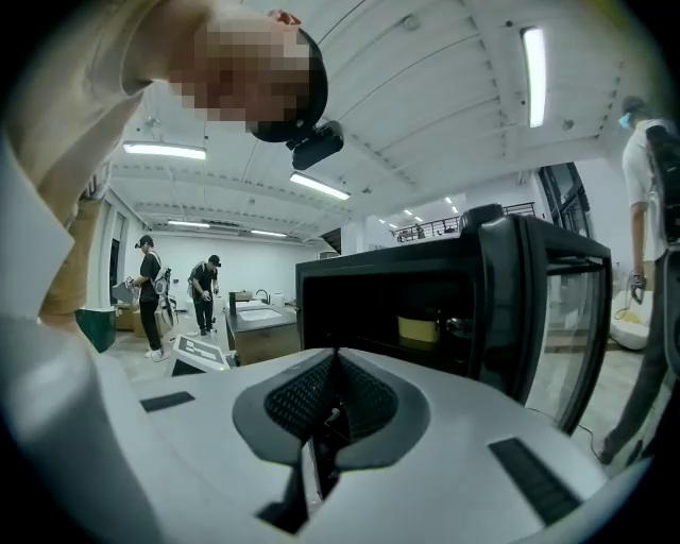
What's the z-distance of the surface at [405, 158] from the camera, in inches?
Estimated at 84.5 inches.
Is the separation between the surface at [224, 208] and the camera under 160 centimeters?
no
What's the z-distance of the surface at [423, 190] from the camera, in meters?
I'd say 2.954 meters.
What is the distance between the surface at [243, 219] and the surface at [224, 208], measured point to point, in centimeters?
I'd say 60.9 centimeters.
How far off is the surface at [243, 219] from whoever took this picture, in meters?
3.990 meters.
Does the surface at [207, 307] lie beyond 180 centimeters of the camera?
yes
